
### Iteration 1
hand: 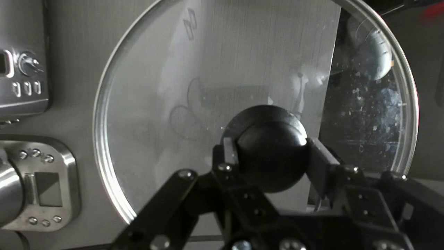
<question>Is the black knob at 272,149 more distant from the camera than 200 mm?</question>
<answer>no</answer>

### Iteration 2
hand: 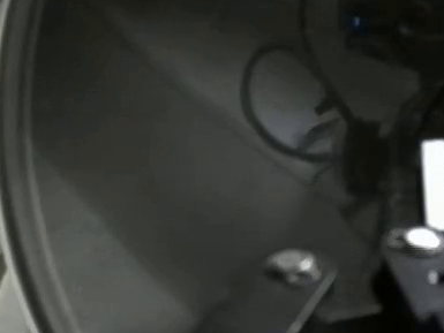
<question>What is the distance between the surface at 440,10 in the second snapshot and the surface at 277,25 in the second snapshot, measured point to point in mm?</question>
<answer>42</answer>
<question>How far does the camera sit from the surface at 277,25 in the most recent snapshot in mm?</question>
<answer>217</answer>
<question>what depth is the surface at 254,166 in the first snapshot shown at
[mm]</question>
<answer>157</answer>
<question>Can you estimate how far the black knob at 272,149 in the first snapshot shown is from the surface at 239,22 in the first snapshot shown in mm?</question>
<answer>263</answer>
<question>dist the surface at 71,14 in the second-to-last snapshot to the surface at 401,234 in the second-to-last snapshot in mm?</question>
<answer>449</answer>
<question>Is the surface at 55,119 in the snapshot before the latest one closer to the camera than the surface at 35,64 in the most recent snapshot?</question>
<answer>no</answer>
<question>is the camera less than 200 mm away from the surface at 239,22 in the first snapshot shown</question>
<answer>no</answer>
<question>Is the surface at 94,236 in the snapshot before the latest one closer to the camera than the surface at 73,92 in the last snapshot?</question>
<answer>no</answer>
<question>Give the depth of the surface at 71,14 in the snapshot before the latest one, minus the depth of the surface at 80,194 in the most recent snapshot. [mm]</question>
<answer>140</answer>
